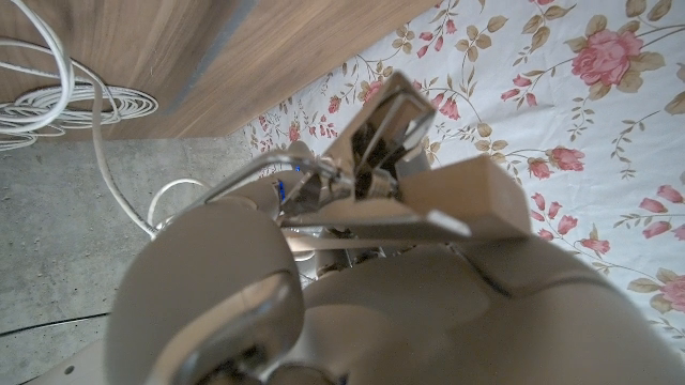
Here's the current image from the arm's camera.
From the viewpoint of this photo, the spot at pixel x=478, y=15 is 37.3 cm away.
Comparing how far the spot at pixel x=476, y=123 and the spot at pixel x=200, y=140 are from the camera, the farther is the spot at pixel x=200, y=140.
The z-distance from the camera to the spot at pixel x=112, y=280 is 64.3 cm.
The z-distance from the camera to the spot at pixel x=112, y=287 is 64.2 cm.
